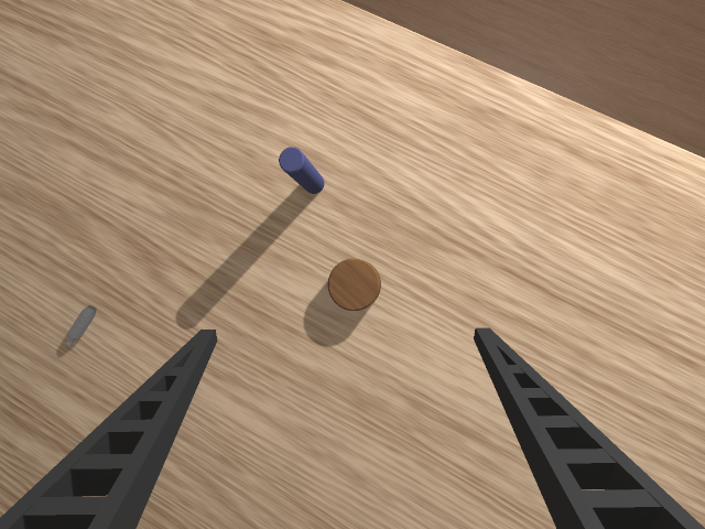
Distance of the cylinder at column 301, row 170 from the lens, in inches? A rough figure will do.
Approx. 12 inches

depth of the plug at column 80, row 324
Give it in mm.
Approx. 389 millimetres

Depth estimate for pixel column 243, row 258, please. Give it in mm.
Approx. 382 millimetres

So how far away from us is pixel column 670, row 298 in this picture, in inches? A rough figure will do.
Approx. 13 inches

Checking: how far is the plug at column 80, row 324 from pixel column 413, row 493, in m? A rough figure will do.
Approx. 0.35 metres

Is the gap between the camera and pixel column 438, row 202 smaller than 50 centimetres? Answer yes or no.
Yes

